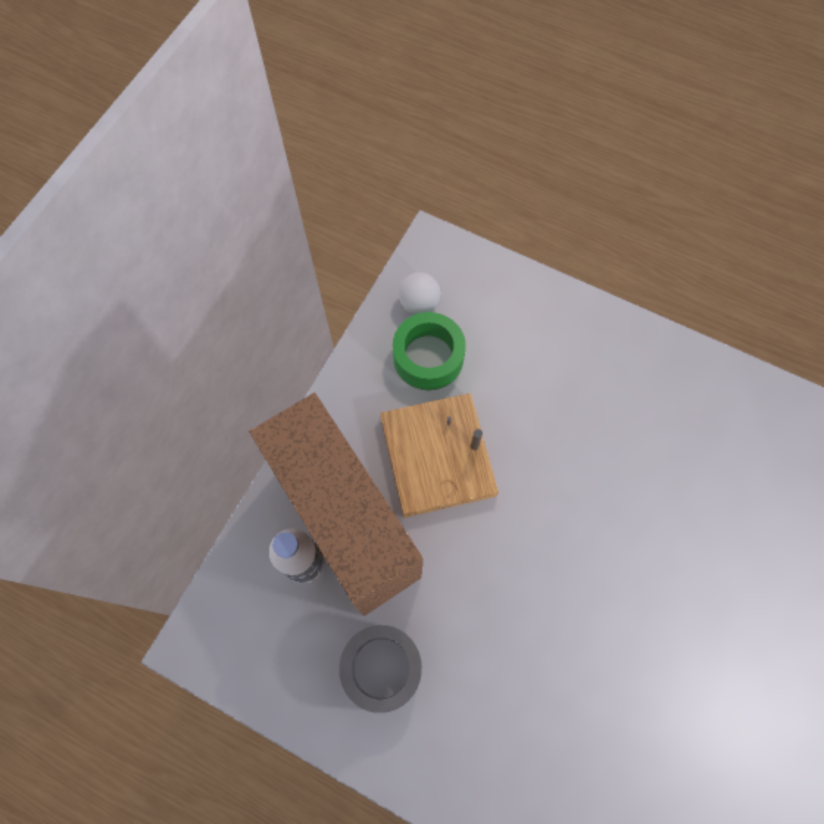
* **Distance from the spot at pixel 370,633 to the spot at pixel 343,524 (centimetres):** 19.1
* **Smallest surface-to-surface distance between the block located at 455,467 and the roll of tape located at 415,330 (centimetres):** 2.7
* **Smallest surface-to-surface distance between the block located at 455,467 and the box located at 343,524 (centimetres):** 2.6
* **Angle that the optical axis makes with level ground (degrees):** 70
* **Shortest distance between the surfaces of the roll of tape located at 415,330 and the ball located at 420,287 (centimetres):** 0.9
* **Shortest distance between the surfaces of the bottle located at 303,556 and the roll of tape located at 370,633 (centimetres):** 9.9
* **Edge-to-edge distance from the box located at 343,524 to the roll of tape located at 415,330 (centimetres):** 14.6
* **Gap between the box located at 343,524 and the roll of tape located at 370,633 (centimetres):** 1.9
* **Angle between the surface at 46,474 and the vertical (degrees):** 0
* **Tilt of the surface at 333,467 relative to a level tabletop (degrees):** 0
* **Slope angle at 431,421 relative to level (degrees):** 0
